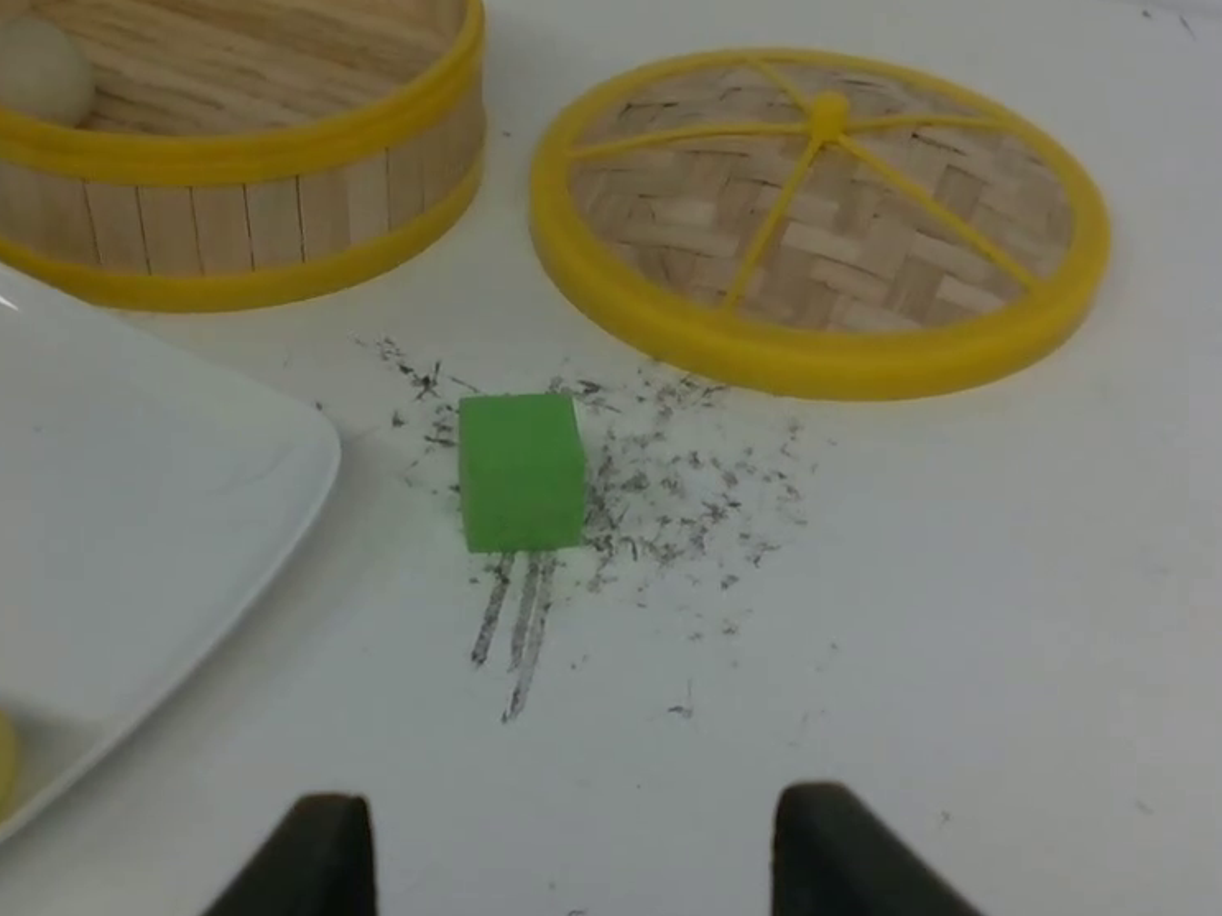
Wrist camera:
Operator: Considering the gripper fingers open to 0.6 inches, is the cube near (518, 434) too wide to fit between them? (yes/no)
Robot: Yes
Operator: Which horizontal direction in the frame leads the basket near (262, 171) to the cube near (518, 434)?
Robot: Right
Operator: Tell me whether the basket near (262, 171) needs to go down or up in the image to reach the cube near (518, 434).
Robot: Down
